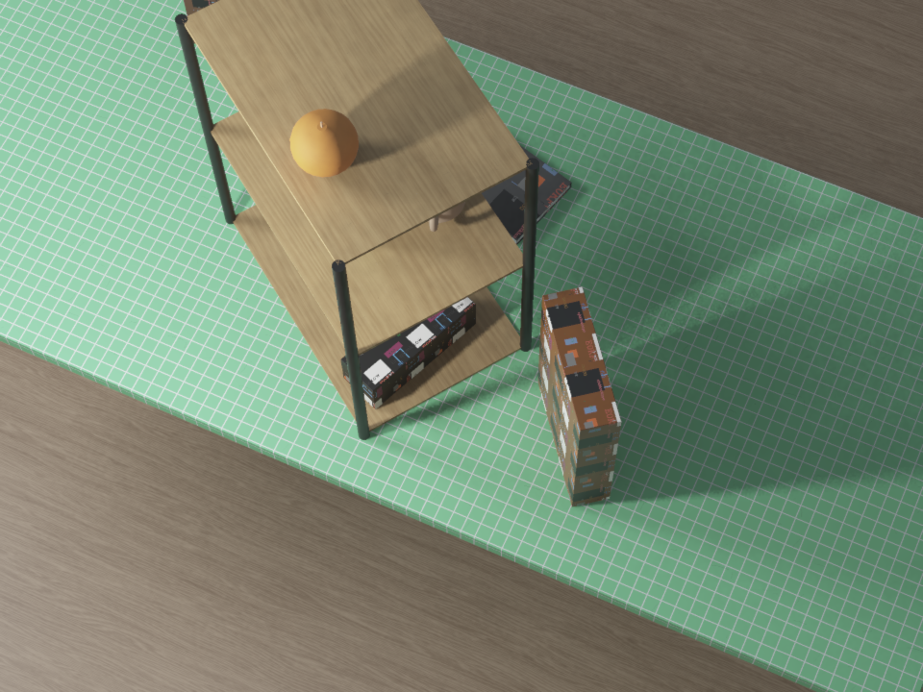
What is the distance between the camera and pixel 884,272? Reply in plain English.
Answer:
Estimated at 3.0 metres.
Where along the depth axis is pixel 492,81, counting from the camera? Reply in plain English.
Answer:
The camera is 3.2 metres from pixel 492,81.
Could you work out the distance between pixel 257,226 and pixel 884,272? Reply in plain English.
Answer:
The distance is about 1.0 metres.
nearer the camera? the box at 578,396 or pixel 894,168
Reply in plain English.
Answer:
The box at 578,396 is nearer the lens.
